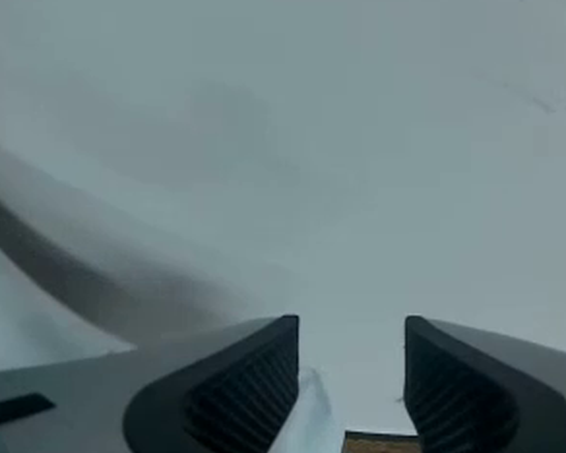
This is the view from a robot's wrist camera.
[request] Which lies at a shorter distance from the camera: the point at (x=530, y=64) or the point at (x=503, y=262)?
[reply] The point at (x=530, y=64) sits closer.
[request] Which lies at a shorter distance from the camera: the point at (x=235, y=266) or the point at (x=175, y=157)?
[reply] The point at (x=175, y=157) sits closer.
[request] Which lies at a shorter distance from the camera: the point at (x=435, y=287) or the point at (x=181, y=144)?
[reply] The point at (x=181, y=144) sits closer.
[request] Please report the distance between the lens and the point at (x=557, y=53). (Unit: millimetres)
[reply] 174 millimetres or so.
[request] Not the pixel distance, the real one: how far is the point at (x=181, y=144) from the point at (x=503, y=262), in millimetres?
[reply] Around 441 millimetres.
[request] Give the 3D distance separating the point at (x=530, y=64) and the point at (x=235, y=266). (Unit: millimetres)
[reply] 415 millimetres or so.
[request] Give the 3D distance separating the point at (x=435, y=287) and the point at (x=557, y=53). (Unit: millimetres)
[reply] Straight line: 336 millimetres.
